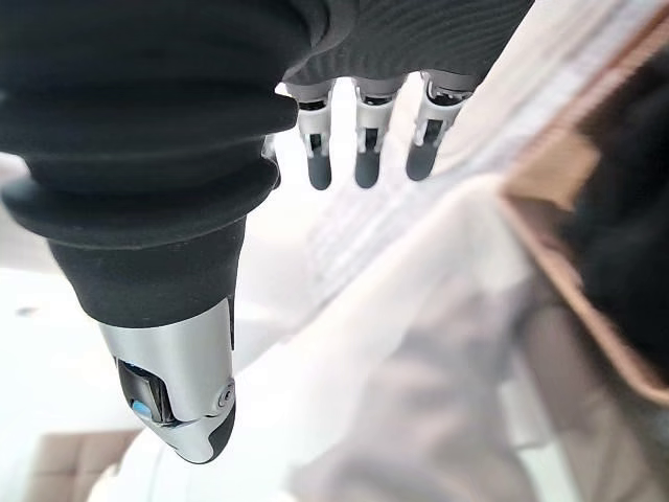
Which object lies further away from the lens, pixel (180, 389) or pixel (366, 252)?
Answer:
Pixel (366, 252).
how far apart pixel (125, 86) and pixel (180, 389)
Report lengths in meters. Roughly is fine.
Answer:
0.06 meters.
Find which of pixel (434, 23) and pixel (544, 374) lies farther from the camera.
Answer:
Pixel (544, 374).
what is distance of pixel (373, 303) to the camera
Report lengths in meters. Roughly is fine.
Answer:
0.40 meters.
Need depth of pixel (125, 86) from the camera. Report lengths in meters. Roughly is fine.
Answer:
0.04 meters.
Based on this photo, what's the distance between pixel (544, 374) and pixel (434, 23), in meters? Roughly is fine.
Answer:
0.40 meters.
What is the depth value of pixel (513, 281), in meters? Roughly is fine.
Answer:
0.40 meters.
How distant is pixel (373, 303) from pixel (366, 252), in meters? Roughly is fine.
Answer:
0.63 meters.
